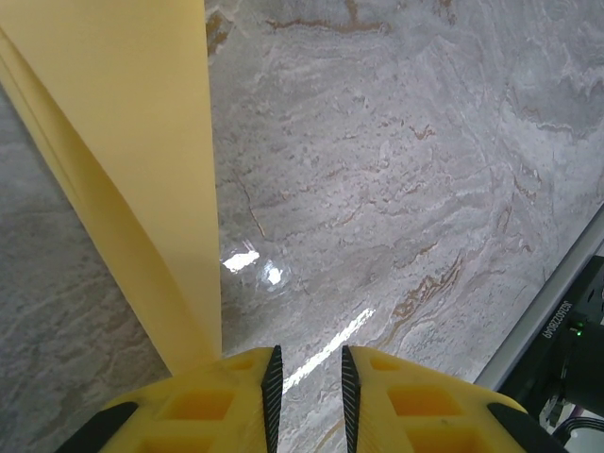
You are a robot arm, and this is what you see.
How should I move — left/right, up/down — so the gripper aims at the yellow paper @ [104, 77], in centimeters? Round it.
left by 4 cm; up by 7 cm
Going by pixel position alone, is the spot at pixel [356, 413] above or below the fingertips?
below
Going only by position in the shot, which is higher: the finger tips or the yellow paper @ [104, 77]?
the yellow paper @ [104, 77]
